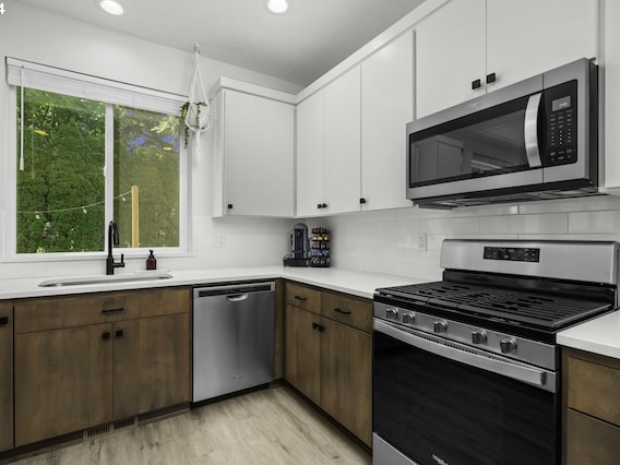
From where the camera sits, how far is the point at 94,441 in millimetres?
1970

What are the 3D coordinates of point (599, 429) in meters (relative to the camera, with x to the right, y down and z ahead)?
(0.80, 0.54, 0.96)

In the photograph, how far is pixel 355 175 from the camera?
2345mm

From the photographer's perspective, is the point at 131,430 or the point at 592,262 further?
the point at 131,430

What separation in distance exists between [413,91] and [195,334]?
201cm

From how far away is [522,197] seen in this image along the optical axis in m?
1.54

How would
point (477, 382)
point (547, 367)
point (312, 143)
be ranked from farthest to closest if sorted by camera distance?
point (312, 143) > point (477, 382) > point (547, 367)

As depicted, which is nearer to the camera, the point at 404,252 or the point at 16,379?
the point at 16,379

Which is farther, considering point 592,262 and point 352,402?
point 352,402

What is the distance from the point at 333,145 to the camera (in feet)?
8.39

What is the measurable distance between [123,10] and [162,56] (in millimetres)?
452

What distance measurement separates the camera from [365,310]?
1793mm

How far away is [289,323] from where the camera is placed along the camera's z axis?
2.51 metres

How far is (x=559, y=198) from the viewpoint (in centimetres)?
154

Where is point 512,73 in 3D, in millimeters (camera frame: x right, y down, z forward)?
(858, -673, 1470)

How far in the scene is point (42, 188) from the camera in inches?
93.7

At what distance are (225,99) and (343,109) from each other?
980 millimetres

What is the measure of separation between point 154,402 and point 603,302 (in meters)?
2.41

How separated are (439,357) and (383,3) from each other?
7.19ft

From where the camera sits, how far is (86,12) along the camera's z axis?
234 centimetres

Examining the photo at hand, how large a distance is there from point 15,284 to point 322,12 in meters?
2.58

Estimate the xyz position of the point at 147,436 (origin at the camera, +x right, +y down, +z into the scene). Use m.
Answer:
(-0.97, 1.21, 2.03)

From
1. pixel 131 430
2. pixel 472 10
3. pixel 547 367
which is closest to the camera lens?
pixel 547 367
